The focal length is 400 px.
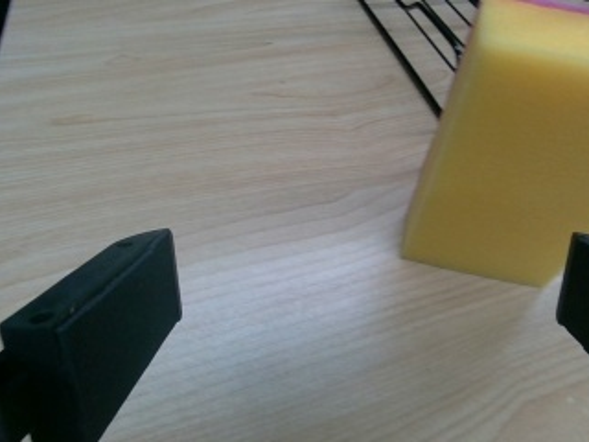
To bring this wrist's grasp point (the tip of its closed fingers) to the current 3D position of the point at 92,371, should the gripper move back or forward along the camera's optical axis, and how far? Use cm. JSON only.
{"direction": "back", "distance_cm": 4.5}

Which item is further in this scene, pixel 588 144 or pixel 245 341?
pixel 245 341

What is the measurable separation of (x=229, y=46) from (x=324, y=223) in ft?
0.552

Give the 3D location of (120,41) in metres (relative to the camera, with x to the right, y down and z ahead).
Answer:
(-0.123, -0.128, 0.294)

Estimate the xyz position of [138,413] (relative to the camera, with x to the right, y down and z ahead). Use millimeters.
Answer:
(-57, 71, 151)

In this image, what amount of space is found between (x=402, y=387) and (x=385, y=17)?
0.952 ft

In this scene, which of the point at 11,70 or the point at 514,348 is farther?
the point at 11,70

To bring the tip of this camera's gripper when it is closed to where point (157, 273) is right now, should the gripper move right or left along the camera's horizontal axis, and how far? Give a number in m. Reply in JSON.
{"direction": "left", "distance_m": 0.049}

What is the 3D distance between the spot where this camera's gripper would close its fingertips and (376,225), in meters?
0.093

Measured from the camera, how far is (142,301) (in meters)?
0.080

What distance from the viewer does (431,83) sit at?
0.272 meters

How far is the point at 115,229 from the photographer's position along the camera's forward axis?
19.9cm

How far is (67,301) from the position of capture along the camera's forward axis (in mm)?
65

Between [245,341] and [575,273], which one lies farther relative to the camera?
[245,341]

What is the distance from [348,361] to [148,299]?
103mm

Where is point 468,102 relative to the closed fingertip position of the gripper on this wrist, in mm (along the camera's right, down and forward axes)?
(33, -43, 7)

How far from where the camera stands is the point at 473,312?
0.173 m

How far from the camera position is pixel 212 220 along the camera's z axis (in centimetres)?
20.3

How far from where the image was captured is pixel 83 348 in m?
0.064

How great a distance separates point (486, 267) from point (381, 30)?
0.216m

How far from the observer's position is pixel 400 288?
181mm

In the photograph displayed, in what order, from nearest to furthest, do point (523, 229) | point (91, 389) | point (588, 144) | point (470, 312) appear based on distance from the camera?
point (91, 389)
point (588, 144)
point (523, 229)
point (470, 312)

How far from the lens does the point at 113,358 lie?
0.071m

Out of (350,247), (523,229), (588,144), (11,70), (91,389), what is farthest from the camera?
(11,70)

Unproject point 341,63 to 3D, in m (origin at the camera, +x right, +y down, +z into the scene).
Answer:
(0.034, -0.113, 0.283)

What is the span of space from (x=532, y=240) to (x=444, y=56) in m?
0.191

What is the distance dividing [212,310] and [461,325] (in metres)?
0.109
